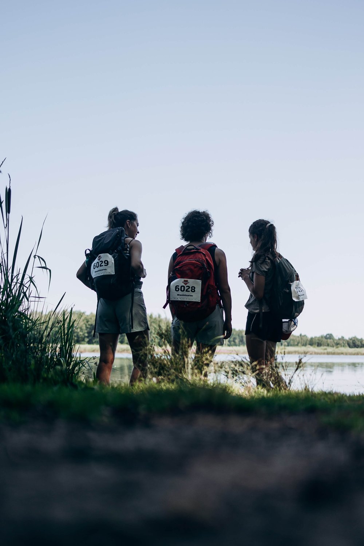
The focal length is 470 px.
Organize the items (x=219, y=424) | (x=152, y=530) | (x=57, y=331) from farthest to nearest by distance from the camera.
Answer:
(x=57, y=331) > (x=219, y=424) > (x=152, y=530)

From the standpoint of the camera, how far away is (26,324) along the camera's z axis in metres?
4.35

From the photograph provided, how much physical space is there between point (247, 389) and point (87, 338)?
2467 inches

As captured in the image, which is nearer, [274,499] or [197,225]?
[274,499]

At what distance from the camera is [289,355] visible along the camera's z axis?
5.36m

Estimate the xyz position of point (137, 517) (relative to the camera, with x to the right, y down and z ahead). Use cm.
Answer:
(-11, 62, 118)

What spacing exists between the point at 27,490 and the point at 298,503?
761 mm

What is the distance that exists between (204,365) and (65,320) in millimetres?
1482

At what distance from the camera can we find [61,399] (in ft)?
7.93

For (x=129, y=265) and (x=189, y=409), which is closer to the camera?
(x=189, y=409)

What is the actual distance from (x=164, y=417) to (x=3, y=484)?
1036 millimetres

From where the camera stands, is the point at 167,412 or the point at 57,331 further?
the point at 57,331

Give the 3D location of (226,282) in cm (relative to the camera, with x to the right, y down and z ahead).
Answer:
(46, 10, 491)

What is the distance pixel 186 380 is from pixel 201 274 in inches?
45.5

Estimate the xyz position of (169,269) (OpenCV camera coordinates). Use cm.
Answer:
(-14, -4, 513)

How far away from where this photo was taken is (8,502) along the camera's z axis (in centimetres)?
123

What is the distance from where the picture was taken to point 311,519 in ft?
3.96

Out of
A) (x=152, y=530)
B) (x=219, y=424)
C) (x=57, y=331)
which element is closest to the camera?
(x=152, y=530)

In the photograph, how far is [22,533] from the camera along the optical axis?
110 cm

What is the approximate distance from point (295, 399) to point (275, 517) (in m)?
2.16

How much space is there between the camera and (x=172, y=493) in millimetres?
1294

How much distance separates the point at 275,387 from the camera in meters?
4.64

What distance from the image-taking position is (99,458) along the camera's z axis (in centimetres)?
162
